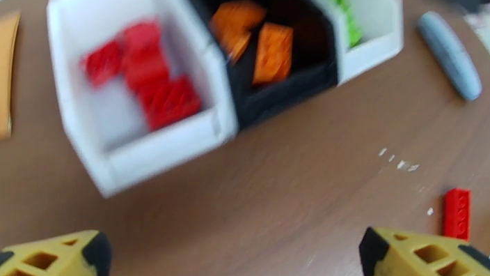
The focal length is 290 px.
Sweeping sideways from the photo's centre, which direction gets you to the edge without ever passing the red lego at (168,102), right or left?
right

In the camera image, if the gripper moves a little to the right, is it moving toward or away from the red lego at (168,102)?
away from

